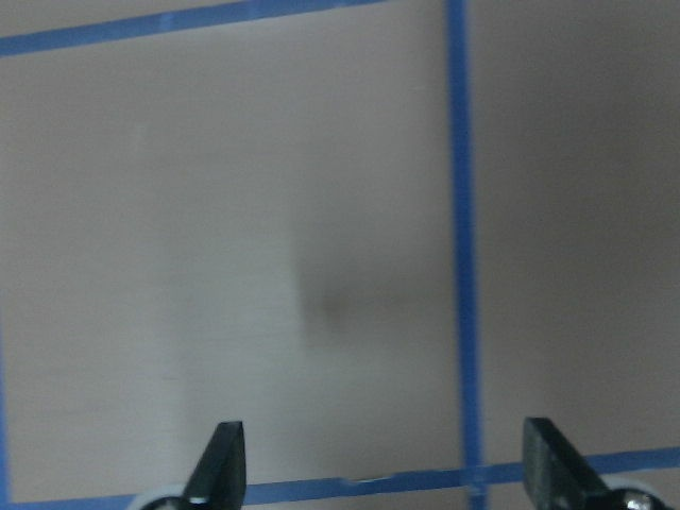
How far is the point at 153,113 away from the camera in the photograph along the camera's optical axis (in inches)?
9.69

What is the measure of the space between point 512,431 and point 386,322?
0.082 m

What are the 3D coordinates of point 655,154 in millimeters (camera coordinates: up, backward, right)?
(50, -238, 151)

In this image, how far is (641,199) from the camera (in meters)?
0.239

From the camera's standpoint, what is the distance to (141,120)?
0.246m

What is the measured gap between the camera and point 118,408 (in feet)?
0.819

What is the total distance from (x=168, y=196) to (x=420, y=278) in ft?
0.433

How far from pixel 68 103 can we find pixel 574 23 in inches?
9.96

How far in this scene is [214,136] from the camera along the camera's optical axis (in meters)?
0.245

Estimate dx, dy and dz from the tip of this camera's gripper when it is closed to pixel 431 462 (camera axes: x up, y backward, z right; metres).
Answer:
(-0.045, -0.084, 0.032)

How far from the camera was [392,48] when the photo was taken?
241mm

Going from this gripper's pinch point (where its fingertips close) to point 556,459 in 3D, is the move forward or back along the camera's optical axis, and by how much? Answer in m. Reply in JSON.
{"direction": "back", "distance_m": 0.037}

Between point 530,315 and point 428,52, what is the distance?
0.138m

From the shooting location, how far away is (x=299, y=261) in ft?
0.804

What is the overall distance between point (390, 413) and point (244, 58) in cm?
19.0

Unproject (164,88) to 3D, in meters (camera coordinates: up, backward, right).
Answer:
(0.084, -0.246, -0.089)

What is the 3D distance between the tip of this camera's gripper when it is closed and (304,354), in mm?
92

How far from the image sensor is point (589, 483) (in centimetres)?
11.1

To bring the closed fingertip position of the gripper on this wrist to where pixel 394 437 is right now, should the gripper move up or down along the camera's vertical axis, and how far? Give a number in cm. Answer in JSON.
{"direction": "down", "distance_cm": 3.2}

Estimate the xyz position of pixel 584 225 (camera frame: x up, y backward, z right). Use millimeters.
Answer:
(15, -240, 118)

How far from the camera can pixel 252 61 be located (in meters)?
0.244

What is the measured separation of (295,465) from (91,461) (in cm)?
10.4
